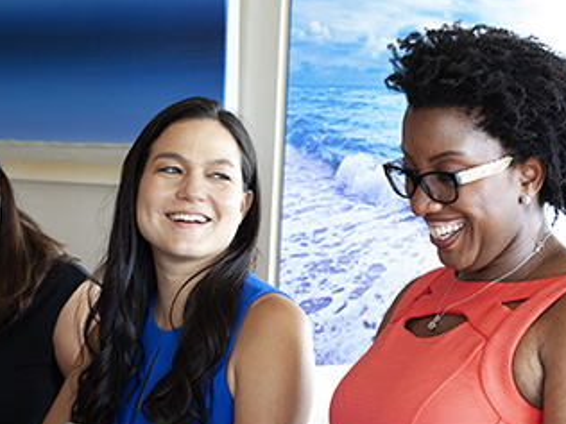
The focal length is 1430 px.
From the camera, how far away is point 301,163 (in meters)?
3.37

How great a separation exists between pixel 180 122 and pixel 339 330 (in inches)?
54.7

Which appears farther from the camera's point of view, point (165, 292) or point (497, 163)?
point (165, 292)

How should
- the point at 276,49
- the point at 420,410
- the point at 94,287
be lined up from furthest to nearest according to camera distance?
the point at 276,49
the point at 94,287
the point at 420,410

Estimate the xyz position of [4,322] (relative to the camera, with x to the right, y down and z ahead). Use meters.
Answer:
(-0.49, 0.20, 2.50)

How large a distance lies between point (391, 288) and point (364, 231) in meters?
0.17

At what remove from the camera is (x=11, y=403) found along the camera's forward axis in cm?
246

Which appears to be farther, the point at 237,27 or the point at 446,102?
the point at 237,27

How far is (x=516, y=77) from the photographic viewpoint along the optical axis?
1.77 meters

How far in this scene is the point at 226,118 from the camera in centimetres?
218

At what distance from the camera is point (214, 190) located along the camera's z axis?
213 cm

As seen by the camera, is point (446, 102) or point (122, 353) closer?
point (446, 102)

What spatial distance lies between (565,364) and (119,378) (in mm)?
790

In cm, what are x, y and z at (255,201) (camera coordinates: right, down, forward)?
(-4, -2, 220)

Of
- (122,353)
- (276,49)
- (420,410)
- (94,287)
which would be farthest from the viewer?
(276,49)

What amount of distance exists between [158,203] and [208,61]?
1.40 metres

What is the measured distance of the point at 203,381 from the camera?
205 cm

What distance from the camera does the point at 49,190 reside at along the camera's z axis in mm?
3951

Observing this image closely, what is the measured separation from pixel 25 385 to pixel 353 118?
4.14ft

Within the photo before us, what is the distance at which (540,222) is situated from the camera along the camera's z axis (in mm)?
1807

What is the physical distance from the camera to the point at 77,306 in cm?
251

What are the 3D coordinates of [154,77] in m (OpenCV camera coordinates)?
(-0.32, -0.34, 3.61)

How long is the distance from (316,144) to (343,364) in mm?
538
